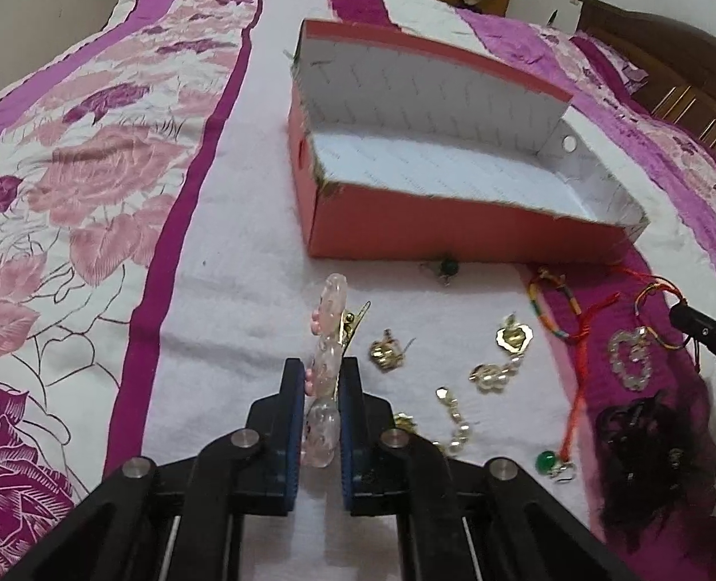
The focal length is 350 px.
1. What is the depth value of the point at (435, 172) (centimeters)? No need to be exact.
About 25 cm
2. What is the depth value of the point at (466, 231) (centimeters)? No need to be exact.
About 17 cm
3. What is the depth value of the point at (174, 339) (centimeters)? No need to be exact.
About 13 cm
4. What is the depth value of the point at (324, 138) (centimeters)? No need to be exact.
About 25 cm
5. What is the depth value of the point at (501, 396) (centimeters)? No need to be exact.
About 15 cm
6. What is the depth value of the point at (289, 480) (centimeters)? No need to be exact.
About 7 cm
